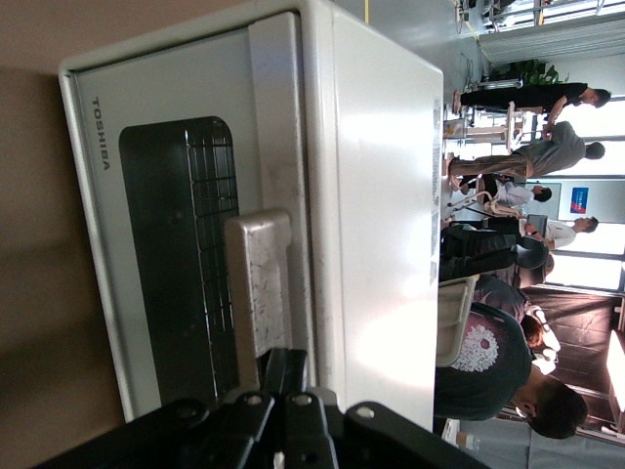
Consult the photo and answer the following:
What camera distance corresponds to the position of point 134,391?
282 millimetres

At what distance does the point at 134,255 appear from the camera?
0.812 ft

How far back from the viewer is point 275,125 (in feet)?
0.49

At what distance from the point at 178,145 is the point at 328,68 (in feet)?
0.34

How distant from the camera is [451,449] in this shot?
0.09m

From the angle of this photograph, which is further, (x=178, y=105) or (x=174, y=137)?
(x=174, y=137)

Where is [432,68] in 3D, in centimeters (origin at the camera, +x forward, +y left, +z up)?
(26.9, -8.3, 12.0)

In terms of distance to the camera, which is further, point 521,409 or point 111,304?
point 521,409

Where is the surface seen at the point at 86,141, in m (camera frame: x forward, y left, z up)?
(0.234, 0.145, 0.059)

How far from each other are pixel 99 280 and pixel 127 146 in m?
0.10

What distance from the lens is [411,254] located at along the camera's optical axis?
0.26 m

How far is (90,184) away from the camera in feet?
0.79

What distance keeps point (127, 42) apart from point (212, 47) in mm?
58

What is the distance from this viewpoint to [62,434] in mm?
269

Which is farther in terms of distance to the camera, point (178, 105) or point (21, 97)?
point (21, 97)

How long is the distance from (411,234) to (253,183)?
0.432 ft

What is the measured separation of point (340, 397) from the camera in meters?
0.18
